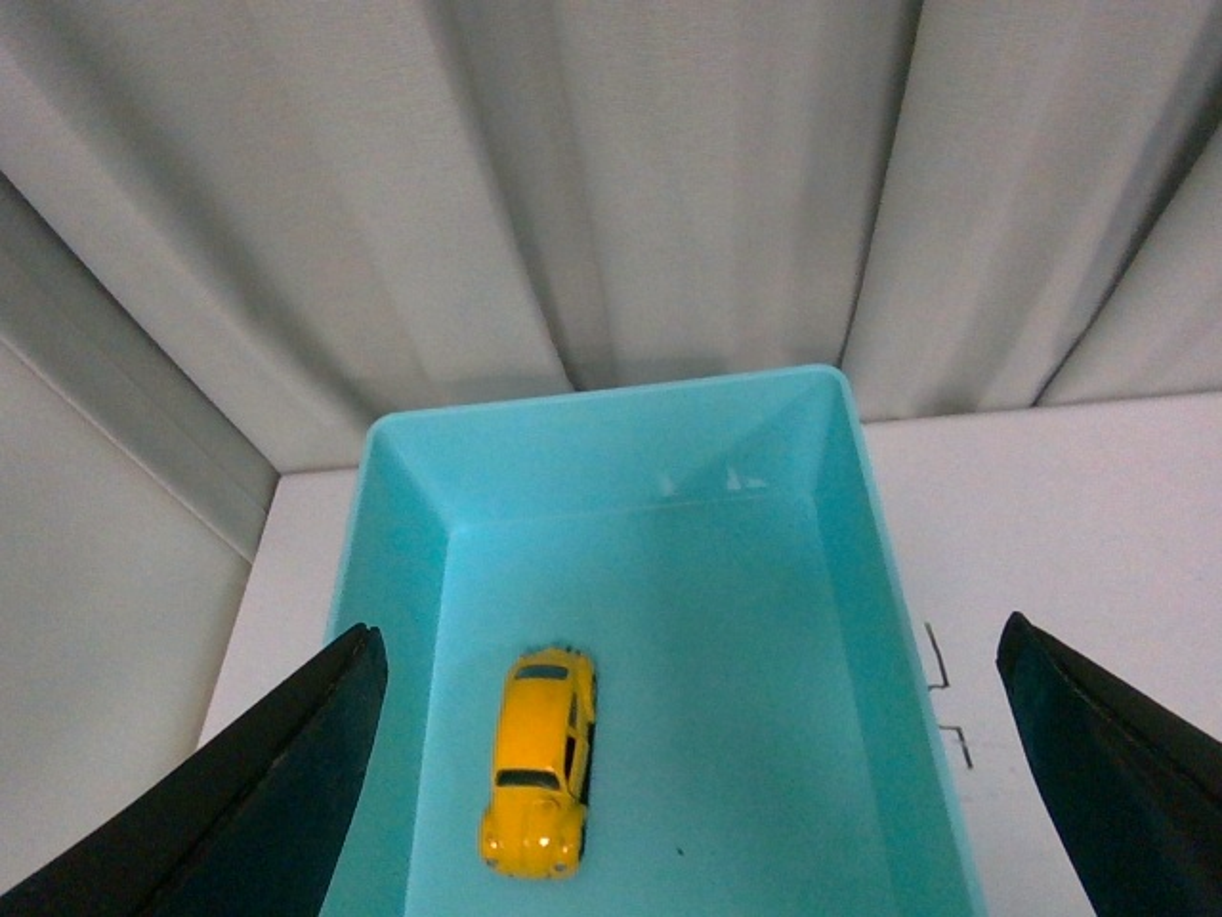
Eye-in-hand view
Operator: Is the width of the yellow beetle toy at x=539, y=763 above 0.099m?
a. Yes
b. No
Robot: b
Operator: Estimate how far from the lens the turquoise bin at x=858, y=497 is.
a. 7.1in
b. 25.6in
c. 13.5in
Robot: c
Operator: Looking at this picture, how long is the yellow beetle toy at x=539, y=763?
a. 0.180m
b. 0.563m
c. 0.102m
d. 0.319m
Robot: c
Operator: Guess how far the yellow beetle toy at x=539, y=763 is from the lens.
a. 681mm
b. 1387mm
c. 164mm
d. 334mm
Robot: d
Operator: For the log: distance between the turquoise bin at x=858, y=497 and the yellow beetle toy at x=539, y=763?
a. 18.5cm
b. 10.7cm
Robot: a
